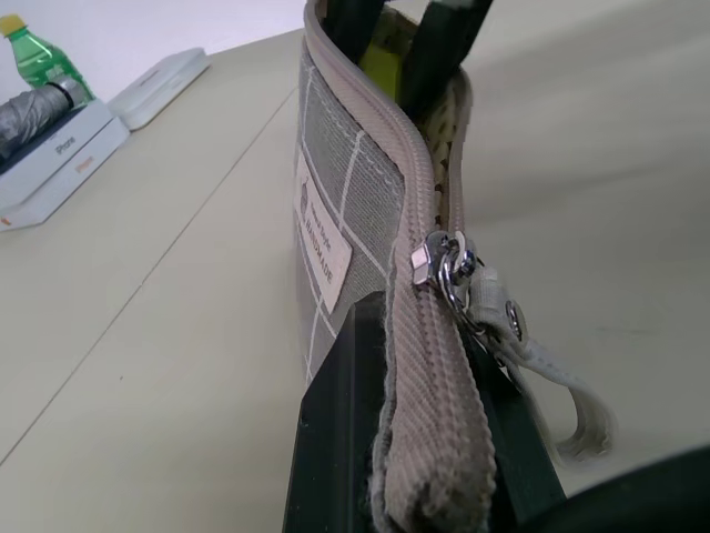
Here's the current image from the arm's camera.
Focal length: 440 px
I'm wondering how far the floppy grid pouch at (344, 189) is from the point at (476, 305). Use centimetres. About 5.9 cm.
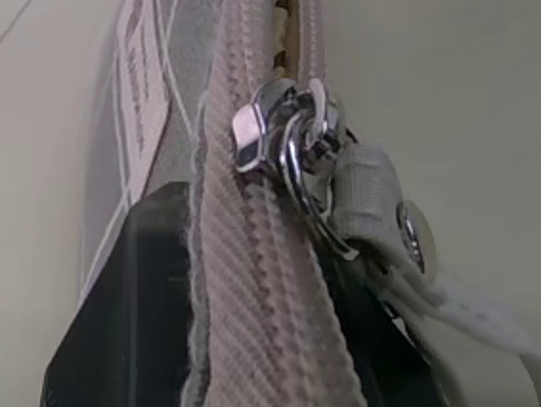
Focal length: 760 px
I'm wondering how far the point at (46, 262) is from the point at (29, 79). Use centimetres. About 9.8 cm.
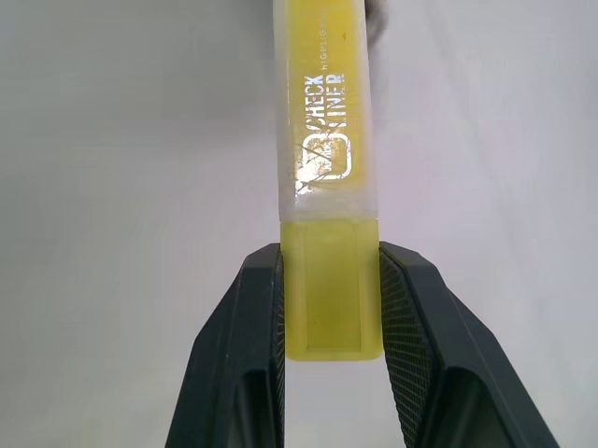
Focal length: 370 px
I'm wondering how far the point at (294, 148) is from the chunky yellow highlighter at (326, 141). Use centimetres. About 0.8 cm.
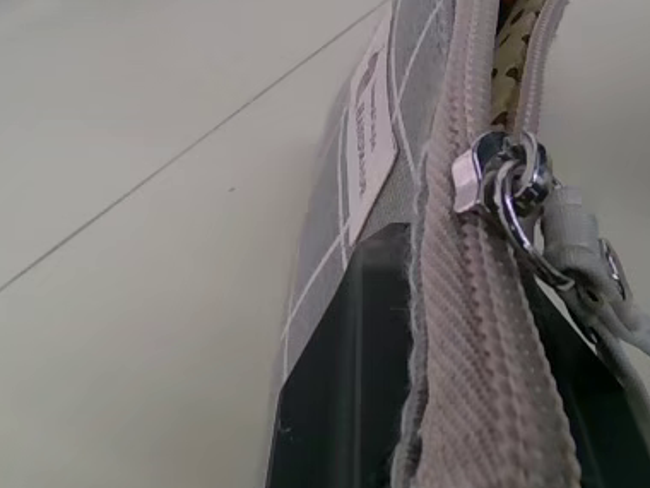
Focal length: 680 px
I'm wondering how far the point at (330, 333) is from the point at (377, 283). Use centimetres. About 0.7 cm.
